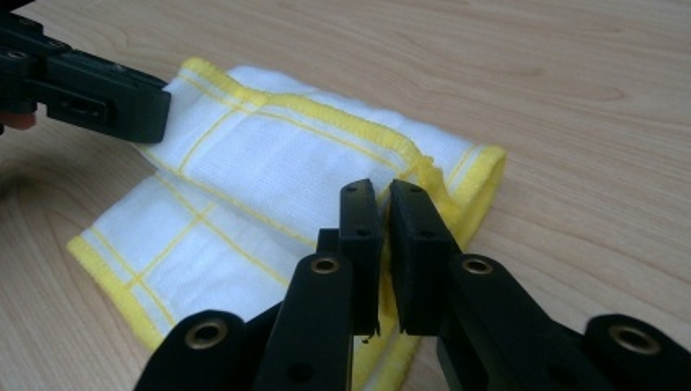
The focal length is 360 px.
**is pixel (362, 373) behind pixel (87, 318) depth-wise
True or false?**
false

**What's farther from the viewpoint: pixel (150, 294) or pixel (510, 287)?**
pixel (150, 294)

**Depth-wise, which is further back, pixel (416, 240) or pixel (222, 129)?**
pixel (222, 129)

**Pixel (668, 320) is how far from the camera?**
11.6 cm

**how far pixel (416, 240) from pixel (150, 294)**
11.9 cm

**From pixel (222, 129), how far is pixel (510, 287)?**
11.2 cm

